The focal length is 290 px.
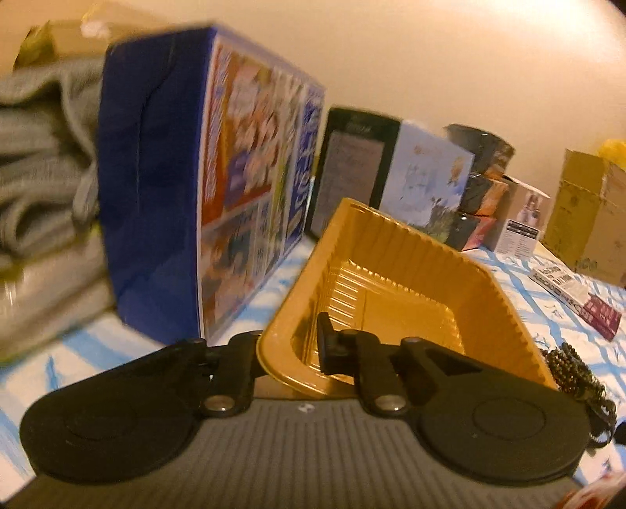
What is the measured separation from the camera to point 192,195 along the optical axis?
5.93 inches

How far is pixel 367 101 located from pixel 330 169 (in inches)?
34.93

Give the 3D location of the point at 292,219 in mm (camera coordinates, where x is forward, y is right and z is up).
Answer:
(363, -15, 36)

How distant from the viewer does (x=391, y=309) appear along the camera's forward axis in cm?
29.2

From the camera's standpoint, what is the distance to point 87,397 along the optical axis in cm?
4.9

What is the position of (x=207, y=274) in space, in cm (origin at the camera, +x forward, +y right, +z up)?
(18.5, -6.4, -1.7)

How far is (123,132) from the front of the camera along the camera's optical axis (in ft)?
0.482

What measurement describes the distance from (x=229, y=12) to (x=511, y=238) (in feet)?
4.702

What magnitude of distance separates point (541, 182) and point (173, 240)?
1536 millimetres

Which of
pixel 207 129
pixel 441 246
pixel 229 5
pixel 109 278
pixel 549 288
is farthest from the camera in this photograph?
pixel 229 5

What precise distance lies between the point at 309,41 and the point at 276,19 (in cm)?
19.8

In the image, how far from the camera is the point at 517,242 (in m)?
0.587

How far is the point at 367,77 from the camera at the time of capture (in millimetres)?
1048

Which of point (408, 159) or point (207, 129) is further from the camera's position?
point (408, 159)

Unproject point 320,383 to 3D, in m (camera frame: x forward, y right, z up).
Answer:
(0.098, 0.006, -0.050)

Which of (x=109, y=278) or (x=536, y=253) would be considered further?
(x=536, y=253)

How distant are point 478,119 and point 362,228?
111.8 centimetres

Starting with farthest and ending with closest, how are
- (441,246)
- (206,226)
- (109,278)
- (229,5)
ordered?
(229,5), (441,246), (109,278), (206,226)

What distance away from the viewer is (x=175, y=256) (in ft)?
0.551

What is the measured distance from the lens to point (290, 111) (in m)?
0.253

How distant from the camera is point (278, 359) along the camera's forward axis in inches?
4.03

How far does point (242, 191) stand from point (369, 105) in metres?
1.095

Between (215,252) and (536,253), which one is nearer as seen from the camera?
(215,252)
